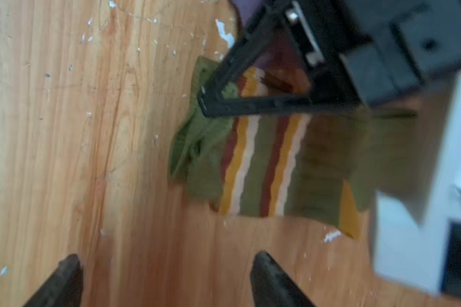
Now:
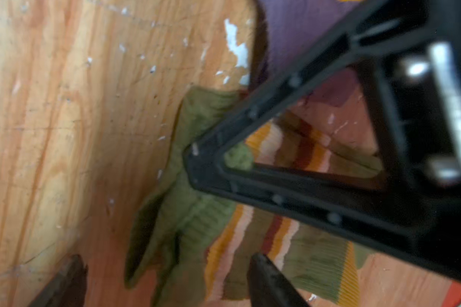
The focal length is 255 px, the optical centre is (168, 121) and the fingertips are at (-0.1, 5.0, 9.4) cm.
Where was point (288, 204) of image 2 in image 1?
[257, 106]
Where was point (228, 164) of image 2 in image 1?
[224, 96]
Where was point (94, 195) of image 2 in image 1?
[146, 131]
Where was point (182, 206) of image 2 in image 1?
[200, 127]
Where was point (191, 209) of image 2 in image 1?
[205, 128]
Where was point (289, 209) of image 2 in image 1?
[256, 107]
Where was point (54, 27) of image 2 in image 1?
[120, 33]
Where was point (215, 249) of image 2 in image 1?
[230, 170]
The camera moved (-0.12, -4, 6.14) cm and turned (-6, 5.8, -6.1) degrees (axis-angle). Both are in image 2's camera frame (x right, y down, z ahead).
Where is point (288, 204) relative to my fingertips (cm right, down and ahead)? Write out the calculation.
In image 1: (257, 106)
Lens distortion: small
Corrected for the turn = (257, 106) rotated by (6, -5.8, 6.1) degrees = (232, 88)
Shift in y = 88 - 204 = -116 px
Pixels from centre = 88 - 121 = -33 px
Depth = (focal length * move down - pixels from centre * move ahead) / shift = (255 * (-4) - (-33) * 6.14) / (-116) = (-1020 - (-202.62)) / (-116) = -817.38 / (-116) = 7.0 cm
Right of the camera: about 3.3 cm
Down from the camera: about 2.1 cm
Offset = (right, down, depth) - fingertips = (3.3, 2.1, 7.0) - (-0.1, 5.0, 9.4) = (3.4, -2.9, -2.4) cm
Between the fingers? no
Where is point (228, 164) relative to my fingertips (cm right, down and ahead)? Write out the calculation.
In image 1: (224, 96)
Lens distortion: small
Corrected for the turn = (224, 96) rotated by (6, -5.8, 6.1) degrees = (202, 74)
Shift in y = 74 - 164 = -90 px
Pixels from centre = 74 - 121 = -47 px
Depth = (focal length * move down - pixels from centre * move ahead) / shift = (255 * (-4) - (-47) * 6.14) / (-90) = (-1020 - (-288.58)) / (-90) = -731.42 / (-90) = 8.1 cm
Right of the camera = (x - centre x) * depth / focal length = (228 - 168) * 8.1 / 255 = 1.9 cm
Down from the camera = (y - centre y) * depth / focal length = (164 - 121) * 8.1 / 255 = 1.4 cm
Offset = (right, down, depth) - fingertips = (1.9, 1.4, 8.1) - (-0.1, 5.0, 9.4) = (2.0, -3.6, -1.3) cm
Between the fingers? no
